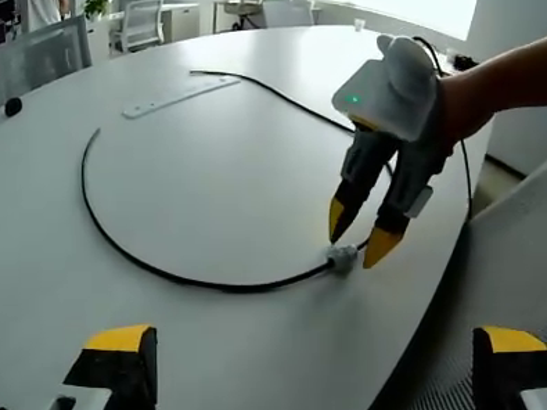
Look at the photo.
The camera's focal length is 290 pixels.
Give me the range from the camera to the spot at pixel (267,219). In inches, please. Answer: ~13.3 in.
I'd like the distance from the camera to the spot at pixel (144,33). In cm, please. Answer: ~275.0 cm.
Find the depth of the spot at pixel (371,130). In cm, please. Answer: ~25.4 cm.
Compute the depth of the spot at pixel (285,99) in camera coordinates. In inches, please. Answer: ~23.7 in.
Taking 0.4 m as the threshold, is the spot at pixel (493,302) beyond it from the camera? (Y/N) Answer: N.
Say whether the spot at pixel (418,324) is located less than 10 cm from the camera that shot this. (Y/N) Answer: N.
